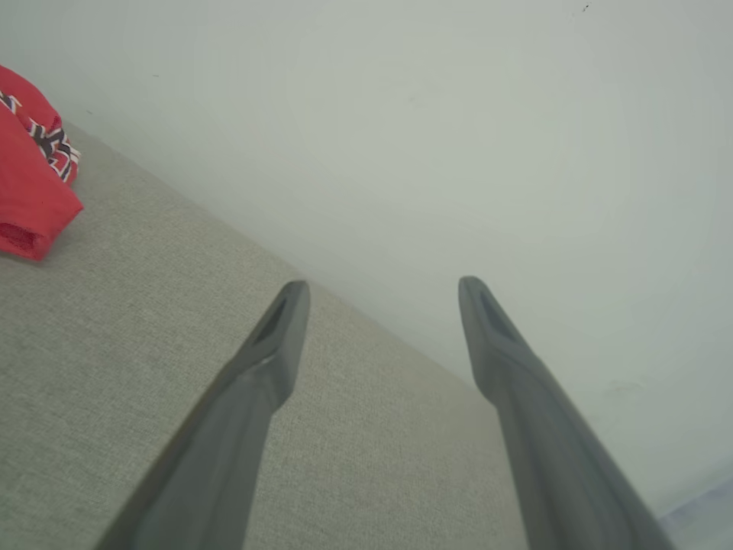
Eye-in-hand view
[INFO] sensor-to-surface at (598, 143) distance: 0.547 meters
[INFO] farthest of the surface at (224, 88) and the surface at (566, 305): the surface at (566, 305)
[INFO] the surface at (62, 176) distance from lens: 0.306 meters
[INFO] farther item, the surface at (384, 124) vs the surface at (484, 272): the surface at (484, 272)
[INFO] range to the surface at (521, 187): 0.586 meters
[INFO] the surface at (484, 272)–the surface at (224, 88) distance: 0.508 meters
